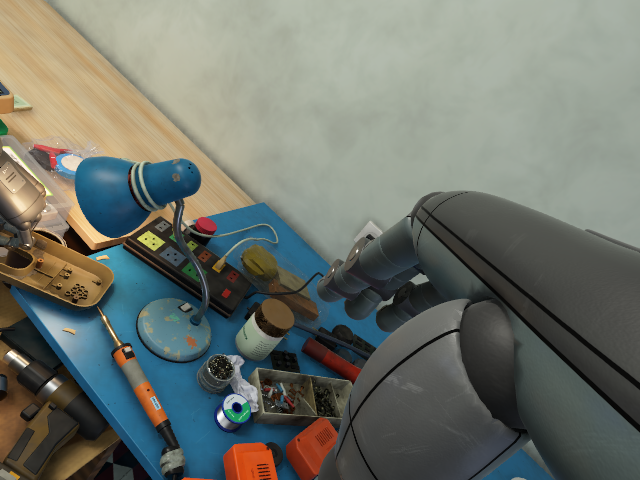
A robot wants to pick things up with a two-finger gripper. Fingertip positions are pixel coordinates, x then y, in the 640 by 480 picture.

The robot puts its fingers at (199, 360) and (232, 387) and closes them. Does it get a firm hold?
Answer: Yes

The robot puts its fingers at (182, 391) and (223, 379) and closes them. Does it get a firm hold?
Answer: No

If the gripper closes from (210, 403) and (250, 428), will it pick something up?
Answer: Yes

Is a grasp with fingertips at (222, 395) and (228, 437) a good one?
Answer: Yes

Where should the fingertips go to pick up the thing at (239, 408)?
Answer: [[214, 399], [245, 431]]

